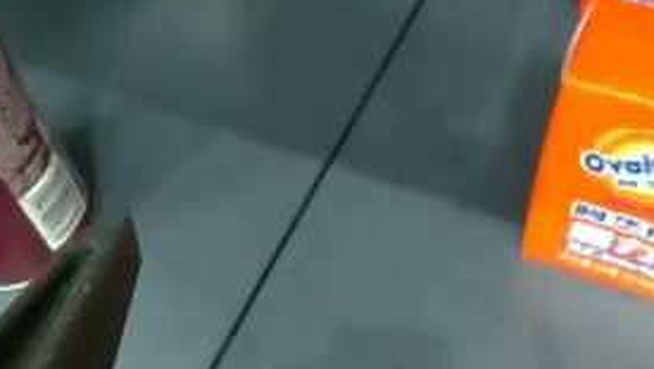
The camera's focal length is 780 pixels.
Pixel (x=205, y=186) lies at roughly 13 inches from the camera.
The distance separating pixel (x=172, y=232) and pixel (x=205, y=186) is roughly 1 inch.
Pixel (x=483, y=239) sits 12 inches from the camera.
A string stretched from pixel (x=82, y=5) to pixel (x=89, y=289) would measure 13 inches.
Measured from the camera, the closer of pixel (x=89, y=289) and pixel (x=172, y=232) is pixel (x=89, y=289).
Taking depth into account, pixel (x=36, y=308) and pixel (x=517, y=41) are 12 inches apart.
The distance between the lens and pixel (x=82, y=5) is 16 inches.
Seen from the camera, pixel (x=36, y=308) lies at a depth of 4 inches.
